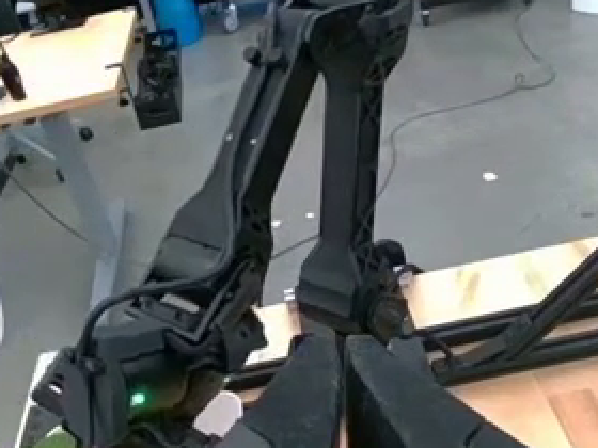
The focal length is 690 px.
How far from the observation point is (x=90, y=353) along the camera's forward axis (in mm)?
458

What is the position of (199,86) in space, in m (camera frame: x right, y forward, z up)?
(-0.553, 3.851, 0.760)

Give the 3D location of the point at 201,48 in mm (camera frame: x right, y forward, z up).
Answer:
(-612, 4364, 1101)

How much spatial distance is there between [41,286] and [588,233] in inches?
76.66

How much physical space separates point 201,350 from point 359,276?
20.8 centimetres

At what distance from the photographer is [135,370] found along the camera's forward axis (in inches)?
17.78

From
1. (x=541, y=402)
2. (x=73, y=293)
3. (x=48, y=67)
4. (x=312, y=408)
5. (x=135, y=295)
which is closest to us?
(x=312, y=408)

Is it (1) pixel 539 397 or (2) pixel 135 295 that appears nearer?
(2) pixel 135 295

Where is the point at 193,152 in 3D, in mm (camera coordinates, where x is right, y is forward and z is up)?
(-497, 3247, 333)

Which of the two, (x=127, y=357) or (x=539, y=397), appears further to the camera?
(x=539, y=397)

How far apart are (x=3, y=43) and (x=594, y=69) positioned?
2.52 meters

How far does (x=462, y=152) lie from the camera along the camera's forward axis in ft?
9.29

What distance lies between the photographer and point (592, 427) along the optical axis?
651mm

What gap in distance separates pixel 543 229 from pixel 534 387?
69.12 inches

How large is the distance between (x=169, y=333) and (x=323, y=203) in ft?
0.70

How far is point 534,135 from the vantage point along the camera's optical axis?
2.85 meters

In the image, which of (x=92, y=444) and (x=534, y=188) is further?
(x=534, y=188)

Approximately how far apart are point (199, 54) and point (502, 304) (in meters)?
3.73

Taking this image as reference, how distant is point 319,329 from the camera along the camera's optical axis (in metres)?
0.70

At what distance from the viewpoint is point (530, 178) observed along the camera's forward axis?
2599 mm

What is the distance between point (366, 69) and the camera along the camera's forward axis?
22.40 inches

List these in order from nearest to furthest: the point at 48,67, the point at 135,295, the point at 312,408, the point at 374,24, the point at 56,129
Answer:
1. the point at 312,408
2. the point at 135,295
3. the point at 374,24
4. the point at 48,67
5. the point at 56,129

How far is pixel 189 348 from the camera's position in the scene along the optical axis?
18.61 inches
